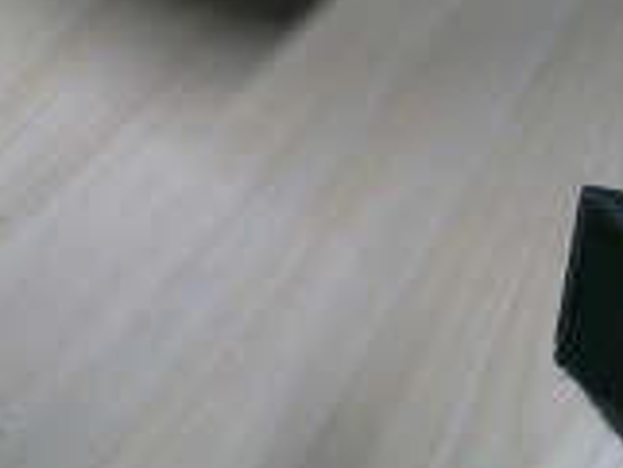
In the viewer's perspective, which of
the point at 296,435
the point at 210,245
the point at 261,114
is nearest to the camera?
the point at 296,435

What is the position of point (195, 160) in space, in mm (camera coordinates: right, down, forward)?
(-30, -19, 213)

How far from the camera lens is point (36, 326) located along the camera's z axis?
178mm

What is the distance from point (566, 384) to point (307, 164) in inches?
3.12

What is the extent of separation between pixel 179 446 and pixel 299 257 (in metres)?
0.054

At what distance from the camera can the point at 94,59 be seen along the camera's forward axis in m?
0.228

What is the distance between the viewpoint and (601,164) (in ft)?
0.763

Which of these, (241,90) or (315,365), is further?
(241,90)

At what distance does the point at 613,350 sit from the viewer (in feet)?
0.316

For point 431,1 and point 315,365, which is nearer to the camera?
point 315,365

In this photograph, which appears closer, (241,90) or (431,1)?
(241,90)

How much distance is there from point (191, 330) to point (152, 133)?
5.9 centimetres

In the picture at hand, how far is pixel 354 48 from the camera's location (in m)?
0.246

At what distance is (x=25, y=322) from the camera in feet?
0.585

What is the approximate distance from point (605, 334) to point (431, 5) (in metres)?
0.185

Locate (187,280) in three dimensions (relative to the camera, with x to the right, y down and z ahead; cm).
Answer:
(-2.9, 1.1, 19.2)

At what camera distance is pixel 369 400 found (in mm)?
182

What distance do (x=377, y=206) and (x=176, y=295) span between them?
56 mm

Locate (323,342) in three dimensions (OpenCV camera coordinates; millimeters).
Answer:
(2, 24, 188)

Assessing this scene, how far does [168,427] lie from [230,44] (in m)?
0.117

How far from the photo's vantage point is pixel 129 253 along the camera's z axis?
193 millimetres

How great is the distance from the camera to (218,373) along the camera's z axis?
7.06 inches

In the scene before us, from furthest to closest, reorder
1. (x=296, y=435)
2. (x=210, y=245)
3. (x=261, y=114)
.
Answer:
(x=261, y=114) > (x=210, y=245) > (x=296, y=435)
